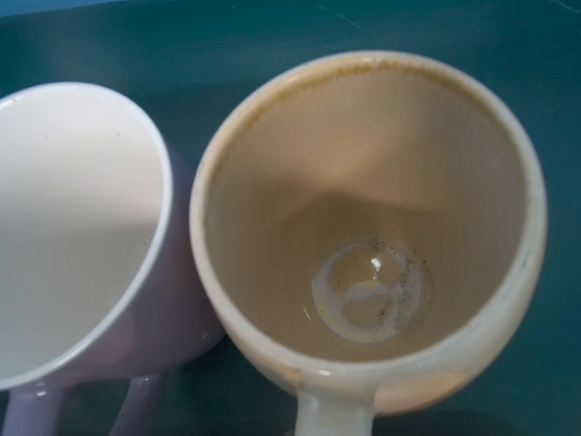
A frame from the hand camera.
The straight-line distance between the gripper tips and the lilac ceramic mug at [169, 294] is 6.1 centimeters.
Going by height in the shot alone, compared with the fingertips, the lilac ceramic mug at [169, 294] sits higher.
